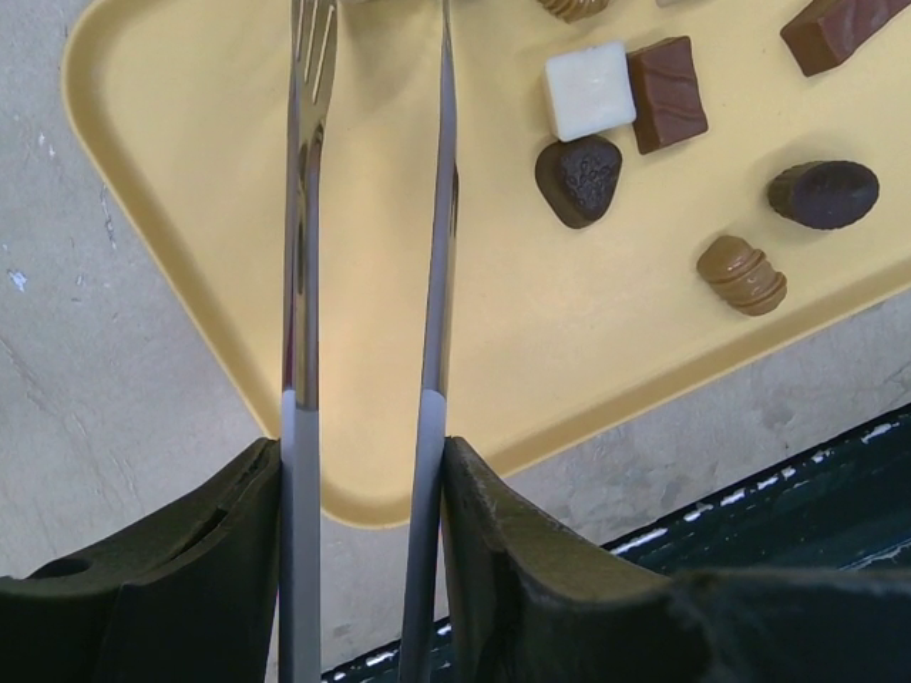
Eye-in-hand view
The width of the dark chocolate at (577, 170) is 0.029 m.
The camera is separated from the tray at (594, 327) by 0.248 m.
